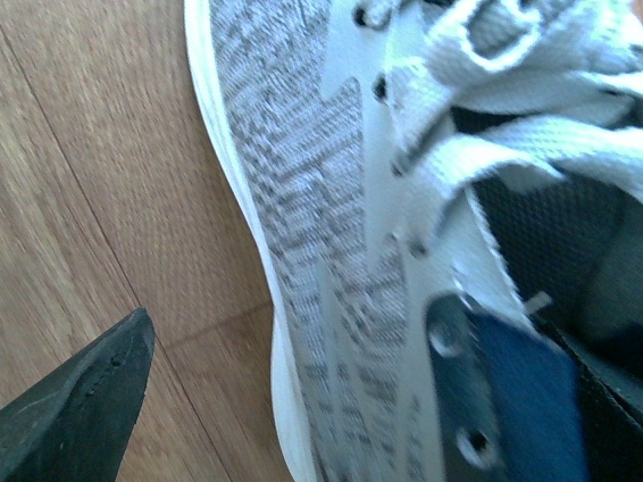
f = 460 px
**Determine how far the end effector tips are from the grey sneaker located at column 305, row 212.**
0.026m away.

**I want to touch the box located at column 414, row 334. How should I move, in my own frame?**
I can't tell, because I don't see any box.

